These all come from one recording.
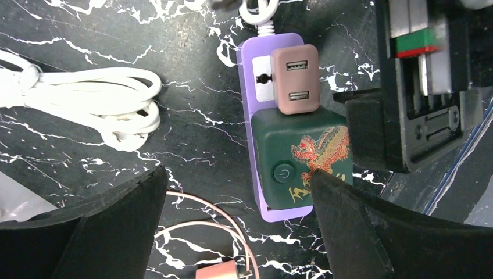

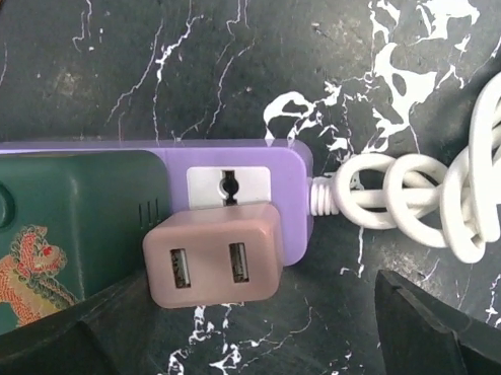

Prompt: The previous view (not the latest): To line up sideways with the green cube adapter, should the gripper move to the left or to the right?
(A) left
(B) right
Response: (B)

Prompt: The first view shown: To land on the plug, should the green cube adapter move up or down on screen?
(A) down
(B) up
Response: (B)

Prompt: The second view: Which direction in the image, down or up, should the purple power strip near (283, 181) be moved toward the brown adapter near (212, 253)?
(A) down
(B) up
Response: (A)

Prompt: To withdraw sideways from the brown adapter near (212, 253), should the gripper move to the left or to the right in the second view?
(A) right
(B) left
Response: (A)

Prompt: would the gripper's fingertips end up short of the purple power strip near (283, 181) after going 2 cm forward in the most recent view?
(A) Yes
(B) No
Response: (A)

